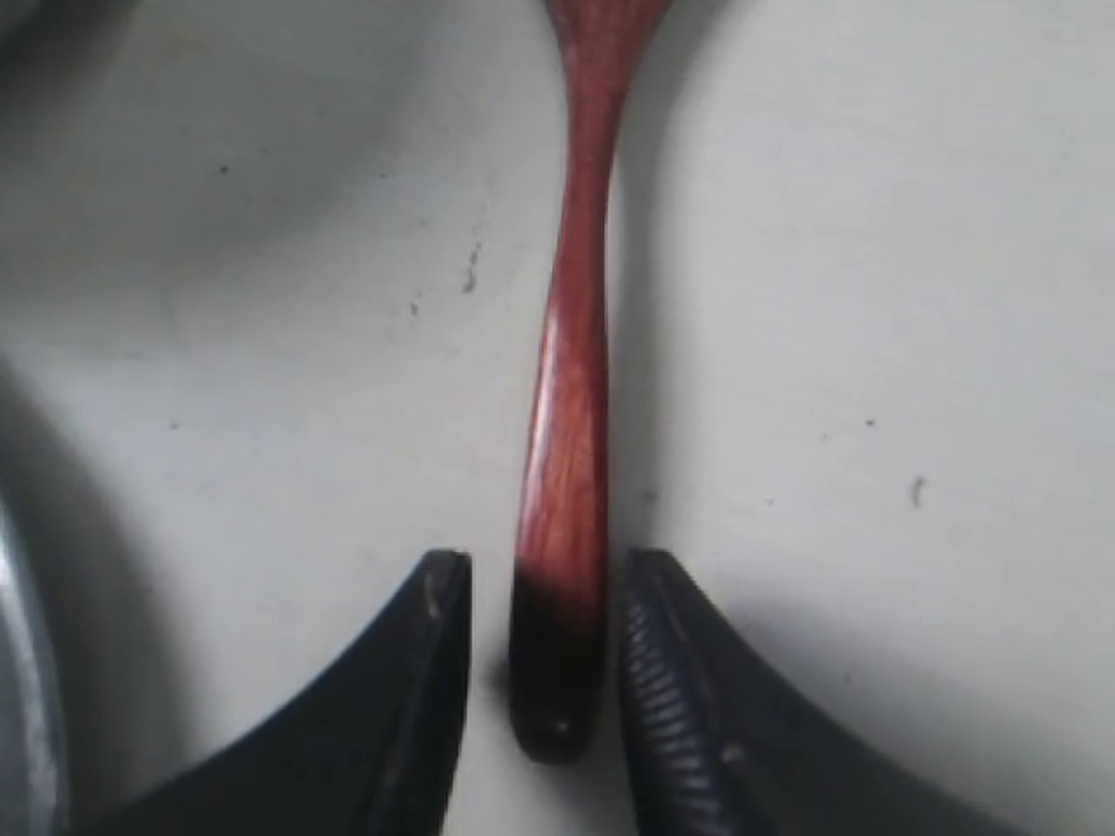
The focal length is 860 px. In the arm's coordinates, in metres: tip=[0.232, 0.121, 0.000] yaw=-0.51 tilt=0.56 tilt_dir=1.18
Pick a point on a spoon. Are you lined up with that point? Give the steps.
Spoon: pixel (577, 350)
Going straight down, the gripper lands at: (551, 610)
Gap right in the picture ≈ 0.003 m
Gap up in the picture ≈ 0.037 m
Picture right, in the arm's axes = (cos(yaw), sin(yaw)) = (cos(-0.51), sin(-0.51)) = (0.873, -0.488)
Picture up, in the arm's axes = (-sin(yaw), cos(yaw)) = (0.488, 0.873)
Move = gap right × picture right + gap up × picture up = 0.003 × (0.873, -0.488) + 0.037 × (0.488, 0.873) = (0.021, 0.031) m
Goal = tip + move = (0.232, 0.121) + (0.021, 0.031) = (0.253, 0.152) m
Distance to move = √(0.021² + 0.031²) = 0.037 m
Lined up (within 0.02 m)? 0.037 ≥ 0.02, so no
